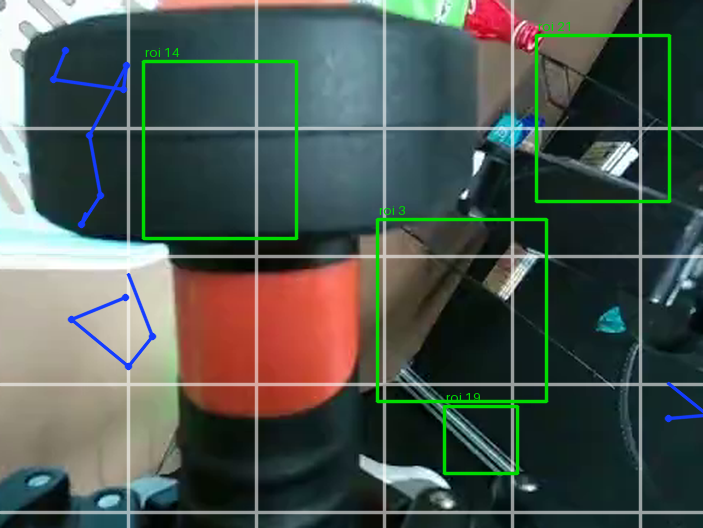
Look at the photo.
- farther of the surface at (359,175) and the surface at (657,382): The surface at (657,382)
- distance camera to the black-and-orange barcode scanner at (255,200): 2.8 inches
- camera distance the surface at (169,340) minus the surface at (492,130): -11.3 inches
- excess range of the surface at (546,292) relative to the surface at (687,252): 40.3 inches
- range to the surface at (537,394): 51.0 inches
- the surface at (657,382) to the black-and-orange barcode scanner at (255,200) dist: 48.4 inches
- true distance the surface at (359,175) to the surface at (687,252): 7.9 inches
